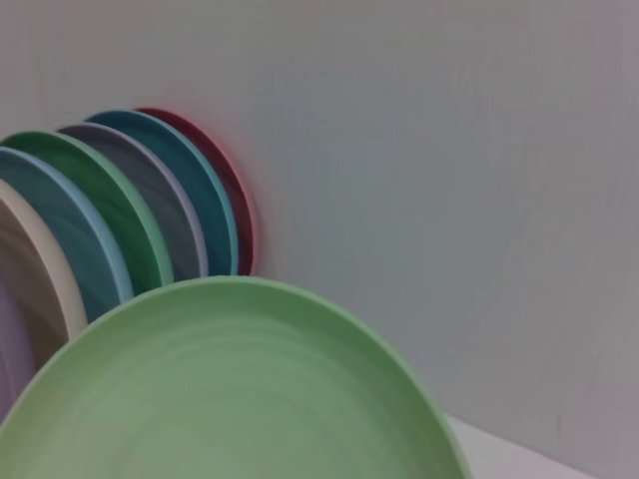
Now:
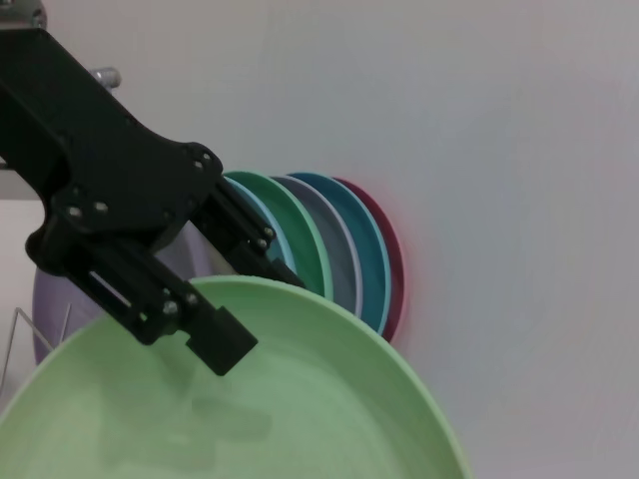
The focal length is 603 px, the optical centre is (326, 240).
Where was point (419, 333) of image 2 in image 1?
[280, 250]
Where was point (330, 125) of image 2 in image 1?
[122, 50]
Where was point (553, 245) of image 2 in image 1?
[379, 126]
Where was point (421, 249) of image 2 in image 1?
[257, 164]
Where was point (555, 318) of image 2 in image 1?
[399, 199]
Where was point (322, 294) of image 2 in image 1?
[149, 244]
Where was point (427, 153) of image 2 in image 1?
[231, 57]
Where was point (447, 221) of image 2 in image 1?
[273, 126]
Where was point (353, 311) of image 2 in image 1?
[196, 250]
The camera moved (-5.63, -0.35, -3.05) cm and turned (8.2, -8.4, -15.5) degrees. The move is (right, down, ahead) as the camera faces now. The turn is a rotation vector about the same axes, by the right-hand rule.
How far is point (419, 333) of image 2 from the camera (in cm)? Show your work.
In image 1: (280, 250)
Lens distortion: small
With the camera's turn undone = (280, 250) rotated by (-8.2, 8.4, 15.5) degrees = (355, 335)
Parallax in x = 355 − 419 = -64 px
Pixels from centre = 355 − 326 = 29 px
Depth = (focal length × move right − pixels from centre × move ahead) ÷ parallax = (603 × (-5.63) − 29 × (-3.05)) ÷ (-64) = (-3394.89 − (-88.45)) ÷ (-64) = -3306.44 ÷ (-64) = 51.7 cm
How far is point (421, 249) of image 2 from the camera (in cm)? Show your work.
In image 1: (257, 164)
Lens distortion: small
With the camera's turn undone = (257, 164) rotated by (-8.2, 8.4, 15.5) degrees = (356, 246)
Parallax in x = 356 − 421 = -65 px
Pixels from centre = 356 − 326 = 30 px
Depth = (focal length × move right − pixels from centre × move ahead) ÷ parallax = (603 × (-5.63) − 30 × (-3.05)) ÷ (-65) = (-3394.89 − (-91.5)) ÷ (-65) = -3303.39 ÷ (-65) = 50.8 cm
